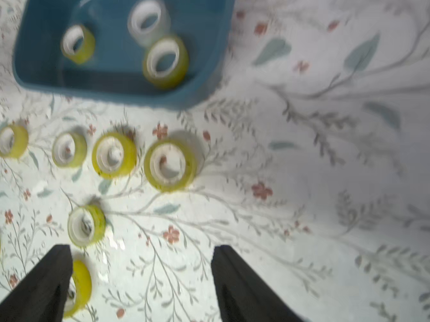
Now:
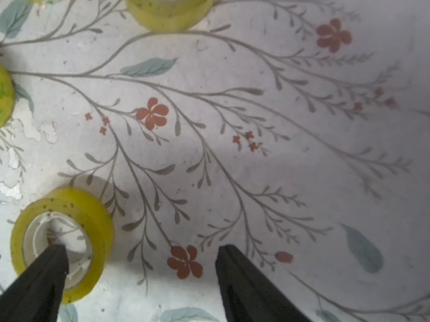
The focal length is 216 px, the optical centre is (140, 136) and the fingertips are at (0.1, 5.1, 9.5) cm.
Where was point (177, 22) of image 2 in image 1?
[174, 191]
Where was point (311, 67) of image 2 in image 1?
[253, 209]
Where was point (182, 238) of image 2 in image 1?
[196, 315]
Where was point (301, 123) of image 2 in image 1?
[254, 242]
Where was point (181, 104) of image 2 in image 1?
[185, 229]
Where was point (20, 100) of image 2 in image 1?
[108, 226]
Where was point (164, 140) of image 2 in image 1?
[179, 250]
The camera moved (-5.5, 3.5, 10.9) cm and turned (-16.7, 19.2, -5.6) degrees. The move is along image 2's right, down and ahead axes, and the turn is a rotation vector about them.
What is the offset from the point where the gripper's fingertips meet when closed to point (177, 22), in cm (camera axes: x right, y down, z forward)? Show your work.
Match in image 1: (174, 191)
Lens distortion: small, but non-square pixels can throw off triangulation
Depth ~ 9.4 cm
Right of the camera ~ 1.6 cm
Down from the camera ~ -4.7 cm
From the fingertips = (right, down, depth) - fingertips = (1.6, -4.7, 9.4) - (0.1, 5.1, 9.5) = (1.5, -9.8, -0.1) cm
Would the fingertips close on that exact spot? no
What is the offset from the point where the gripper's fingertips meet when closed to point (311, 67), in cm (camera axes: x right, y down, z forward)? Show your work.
Match in image 1: (253, 209)
Lens distortion: small
Corrected for the turn = (253, 209) rotated by (16.7, -19.2, 5.6) degrees = (165, 145)
Parallax in x = 165 - 311 = -146 px
Pixels from centre = 165 - 140 = 25 px
Depth = (focal length * move right - pixels from centre * move ahead) / parallax = (216 * (-5.5) - 25 * 10.9) / (-146) = (-1188 - 272.5) / (-146) = -1460.5 / (-146) = 10.0 cm
Right of the camera ~ 7.9 cm
Down from the camera ~ -3.0 cm
From the fingertips = (right, down, depth) - fingertips = (7.9, -3.0, 10.0) - (0.1, 5.1, 9.5) = (7.8, -8.1, 0.5) cm
Would the fingertips close on that exact spot? no
